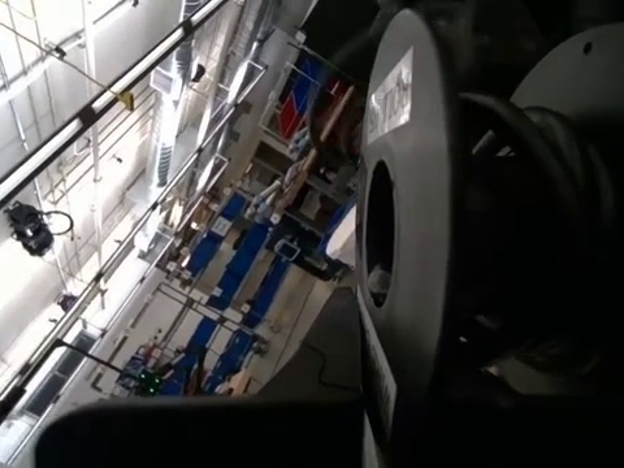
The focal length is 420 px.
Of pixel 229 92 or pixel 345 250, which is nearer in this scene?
pixel 345 250

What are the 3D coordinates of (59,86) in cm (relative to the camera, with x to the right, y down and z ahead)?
(-211.8, -123.8, 360.1)

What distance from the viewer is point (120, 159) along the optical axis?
16.174ft

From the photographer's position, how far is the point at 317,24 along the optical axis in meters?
4.406

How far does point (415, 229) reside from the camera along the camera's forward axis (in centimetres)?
6.9

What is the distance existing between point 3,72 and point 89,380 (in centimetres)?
326.0

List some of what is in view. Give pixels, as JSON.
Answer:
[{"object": "pale disc", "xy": [395, 234]}]

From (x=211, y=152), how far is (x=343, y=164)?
1960mm

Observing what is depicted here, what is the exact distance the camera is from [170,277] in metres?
4.902

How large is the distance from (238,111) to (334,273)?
7.415ft

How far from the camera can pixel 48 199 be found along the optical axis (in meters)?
4.096

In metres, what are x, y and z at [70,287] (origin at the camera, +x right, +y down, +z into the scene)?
(-2.808, 0.631, 4.992)

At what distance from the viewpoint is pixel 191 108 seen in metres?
5.002

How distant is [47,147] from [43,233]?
73.40 inches

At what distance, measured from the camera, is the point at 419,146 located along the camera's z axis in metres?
0.069

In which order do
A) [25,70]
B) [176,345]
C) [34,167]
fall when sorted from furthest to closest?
[176,345] > [25,70] > [34,167]

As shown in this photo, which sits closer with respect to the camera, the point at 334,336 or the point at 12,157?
the point at 334,336

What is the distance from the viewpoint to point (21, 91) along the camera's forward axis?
3317mm
